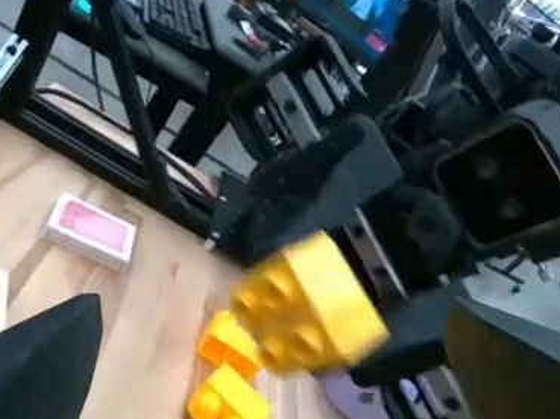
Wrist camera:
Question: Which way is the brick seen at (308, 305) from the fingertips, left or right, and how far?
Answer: 11mm to the right

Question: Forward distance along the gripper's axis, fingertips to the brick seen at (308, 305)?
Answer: 24mm

